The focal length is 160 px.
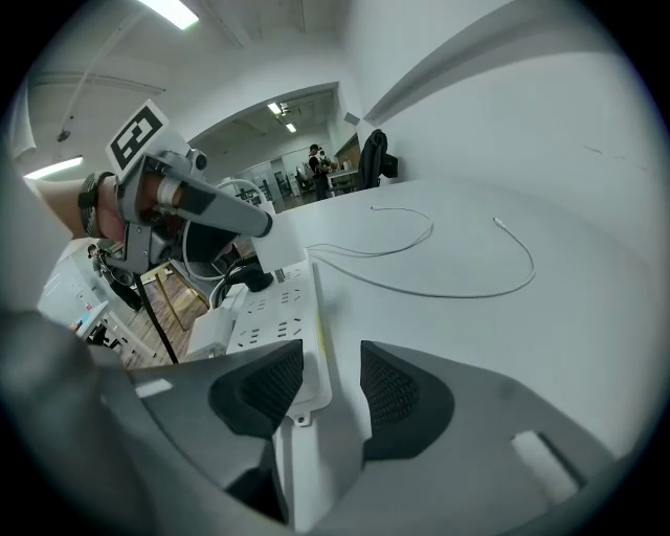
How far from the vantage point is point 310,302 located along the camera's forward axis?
0.155 metres

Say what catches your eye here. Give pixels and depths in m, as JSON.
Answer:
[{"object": "black plug", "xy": [253, 282], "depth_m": 0.186}, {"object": "white adapter block", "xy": [211, 334], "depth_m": 0.139}, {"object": "strip", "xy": [285, 319], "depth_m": 0.141}, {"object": "charger", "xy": [277, 248], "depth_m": 0.152}]

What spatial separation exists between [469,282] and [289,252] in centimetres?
20.8

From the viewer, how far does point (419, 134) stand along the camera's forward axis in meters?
1.058

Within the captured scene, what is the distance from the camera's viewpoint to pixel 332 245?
0.311 meters

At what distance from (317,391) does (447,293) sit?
158 mm

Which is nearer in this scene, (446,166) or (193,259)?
(193,259)

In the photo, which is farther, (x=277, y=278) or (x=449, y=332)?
(x=277, y=278)

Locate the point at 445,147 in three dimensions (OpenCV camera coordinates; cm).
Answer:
(79.0, -84.8, 83.8)

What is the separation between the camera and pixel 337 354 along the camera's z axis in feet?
0.423

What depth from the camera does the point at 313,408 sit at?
0.086 m

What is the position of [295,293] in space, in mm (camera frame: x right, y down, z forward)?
(-45, 33, 171)

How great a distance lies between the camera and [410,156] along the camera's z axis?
4.336ft

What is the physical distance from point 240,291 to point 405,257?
278 mm

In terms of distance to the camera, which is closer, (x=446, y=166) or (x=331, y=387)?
(x=331, y=387)

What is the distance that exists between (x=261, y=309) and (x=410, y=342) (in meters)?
0.154

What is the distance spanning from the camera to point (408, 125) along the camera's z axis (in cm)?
112.9

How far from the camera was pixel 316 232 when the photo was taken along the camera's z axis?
39.7 centimetres
